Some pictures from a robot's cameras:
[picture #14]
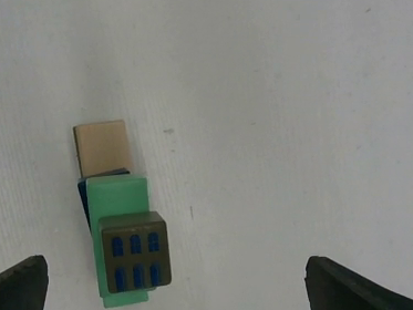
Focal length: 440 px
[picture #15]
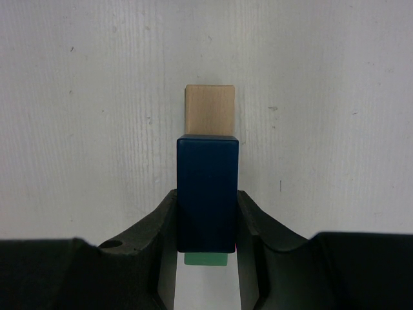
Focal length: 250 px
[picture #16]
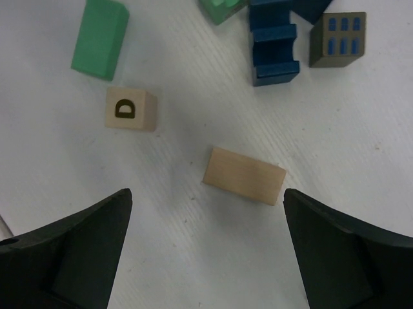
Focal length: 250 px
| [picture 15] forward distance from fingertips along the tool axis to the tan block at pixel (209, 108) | 4 cm |
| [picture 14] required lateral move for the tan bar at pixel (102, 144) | Left |
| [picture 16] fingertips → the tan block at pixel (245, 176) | 5 cm |
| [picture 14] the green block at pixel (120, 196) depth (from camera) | 21 cm |
